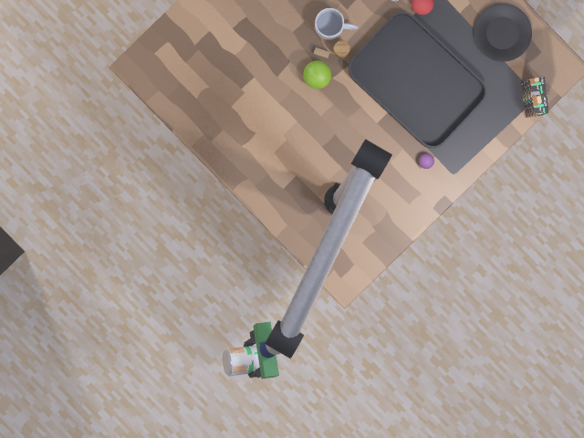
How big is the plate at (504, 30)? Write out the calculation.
True size ~ 14.6 cm
Endpoints: (482, 53), (523, 12)
Apparent size = sqrt((523 - 482)**2 + (53 - 12)**2) = 58 px
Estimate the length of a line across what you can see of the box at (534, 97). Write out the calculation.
True size ~ 9.2 cm
Endpoints: (532, 79), (537, 116)
Apparent size = sqrt((537 - 532)**2 + (116 - 79)**2) = 37 px
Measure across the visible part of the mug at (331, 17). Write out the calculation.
True size ~ 7.2 cm
Endpoints: (327, 8), (339, 34)
Apparent size = sqrt((339 - 327)**2 + (34 - 8)**2) = 29 px
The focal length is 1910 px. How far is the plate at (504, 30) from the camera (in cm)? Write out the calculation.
Depth = focal length * true size / apparent size = 1910 * 14.6 / 58 = 480.8 cm
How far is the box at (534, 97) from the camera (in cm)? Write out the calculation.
Depth = focal length * true size / apparent size = 1910 * 9.2 / 37 = 474.9 cm
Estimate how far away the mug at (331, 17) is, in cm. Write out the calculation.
Depth = focal length * true size / apparent size = 1910 * 7.2 / 29 = 474.2 cm
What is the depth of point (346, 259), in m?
4.88
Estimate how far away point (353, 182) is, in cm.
415.2
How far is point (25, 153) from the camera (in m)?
5.51
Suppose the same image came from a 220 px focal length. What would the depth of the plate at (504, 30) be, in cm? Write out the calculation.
Depth = focal length * true size / apparent size = 220 * 14.6 / 58 = 55.4 cm
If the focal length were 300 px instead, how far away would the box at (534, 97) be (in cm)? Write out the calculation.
Depth = focal length * true size / apparent size = 300 * 9.2 / 37 = 74.6 cm
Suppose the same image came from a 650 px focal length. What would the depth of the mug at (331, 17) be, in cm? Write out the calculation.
Depth = focal length * true size / apparent size = 650 * 7.2 / 29 = 161.4 cm
